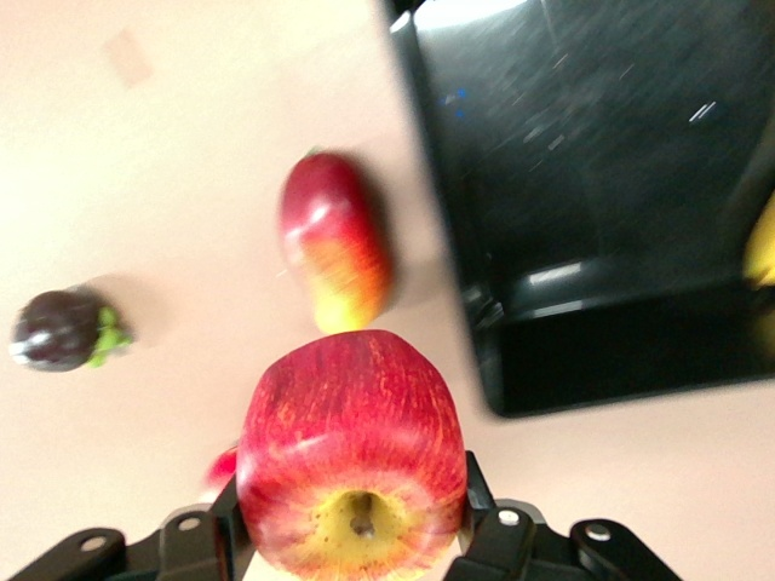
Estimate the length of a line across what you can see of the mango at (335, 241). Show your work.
True size ≈ 6.1 cm
Edges: (286, 258), (379, 226)
Size in pixels = sqrt((379 - 286)^2 + (258 - 226)^2) = 98 px
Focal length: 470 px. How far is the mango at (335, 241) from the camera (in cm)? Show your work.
Depth = focal length * true size / size in pixels = 470 * 6.1 / 98 = 29.3 cm
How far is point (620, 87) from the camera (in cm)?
27.4
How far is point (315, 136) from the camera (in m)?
0.308
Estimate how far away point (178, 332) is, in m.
0.385
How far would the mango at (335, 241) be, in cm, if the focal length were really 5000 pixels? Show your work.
Depth = focal length * true size / size in pixels = 5000 * 6.1 / 98 = 311.2 cm
